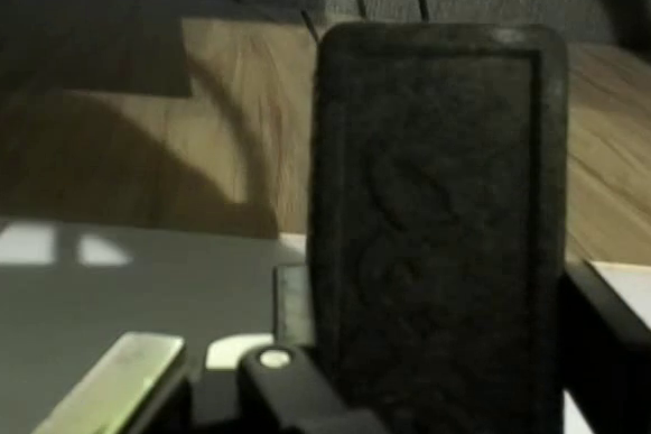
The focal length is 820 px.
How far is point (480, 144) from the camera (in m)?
0.16
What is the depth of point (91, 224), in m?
0.54
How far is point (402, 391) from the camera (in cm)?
15.6
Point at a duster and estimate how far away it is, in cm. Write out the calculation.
Pixel: (436, 197)
Edge pixels: (306, 254), (565, 257)
Size in pixels = sqrt((565 - 306)^2 + (257 - 254)^2) = 259 px
Actual size: about 5.0 cm
Depth = focal length * actual size / size in pixels = 820 * 5.0 / 259 = 15.8 cm
